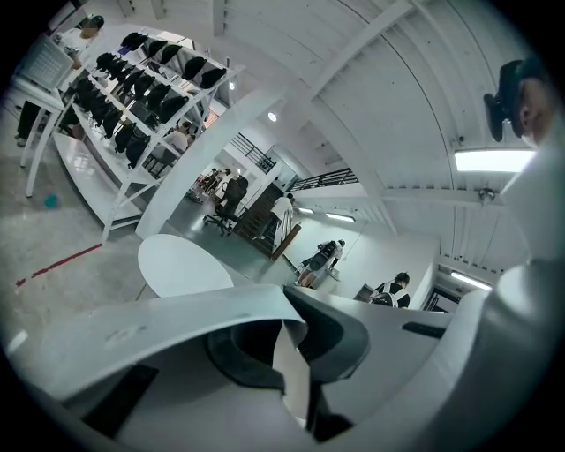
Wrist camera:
farthest of pixel (282, 118) and the table at (181, 263)	pixel (282, 118)
distance camera to pixel (380, 216) (m)	2.93
estimated depth of pixel (352, 240) (m)	3.58
pixel (158, 222) distance from lens (m)	1.25
distance from the table at (181, 263) to pixel (282, 118) (m)	7.95
direct distance pixel (378, 184)–pixel (214, 140) (m)	2.60
pixel (378, 184) observed depth (m)	2.04
